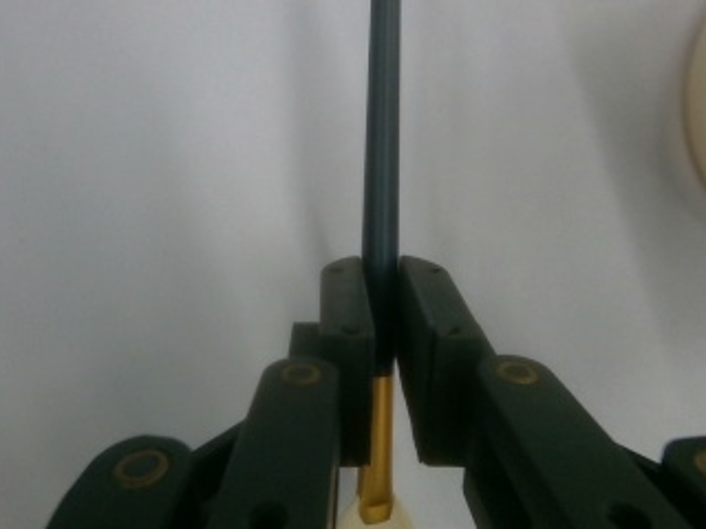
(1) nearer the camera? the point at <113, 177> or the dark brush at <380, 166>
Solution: The dark brush at <380, 166>
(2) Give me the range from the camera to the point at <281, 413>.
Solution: 2.4 in
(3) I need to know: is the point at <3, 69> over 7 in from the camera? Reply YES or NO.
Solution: NO
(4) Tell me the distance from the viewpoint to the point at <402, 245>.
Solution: 5.7 in
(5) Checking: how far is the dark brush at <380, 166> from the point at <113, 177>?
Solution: 3.3 in
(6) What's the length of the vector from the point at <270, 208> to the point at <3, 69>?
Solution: 3.3 in
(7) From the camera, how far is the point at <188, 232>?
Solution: 5.4 in
